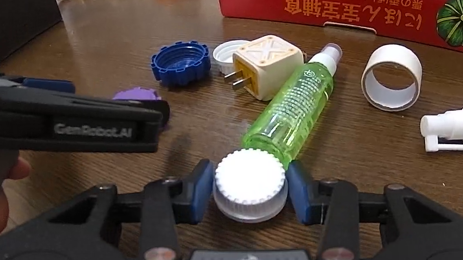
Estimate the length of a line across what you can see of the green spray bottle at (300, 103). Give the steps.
Real size ≈ 3.1 cm
Opposite edges: (280, 89), (318, 116)
Apparent size = √((318 - 280)² + (116 - 89)²) = 47 px
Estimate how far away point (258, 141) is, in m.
0.17
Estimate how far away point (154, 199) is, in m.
0.08
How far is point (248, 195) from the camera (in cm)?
12.6
